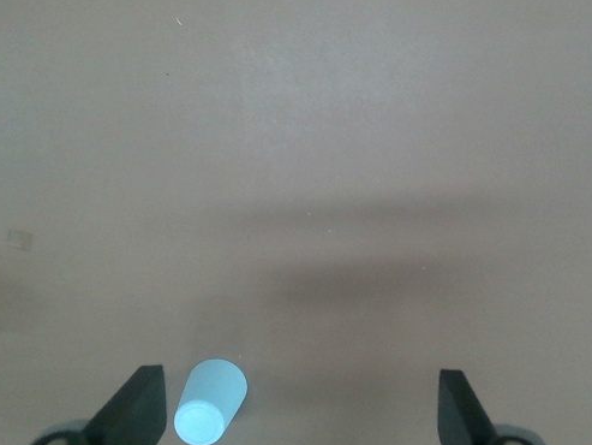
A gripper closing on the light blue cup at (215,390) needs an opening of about 6.3 centimetres.
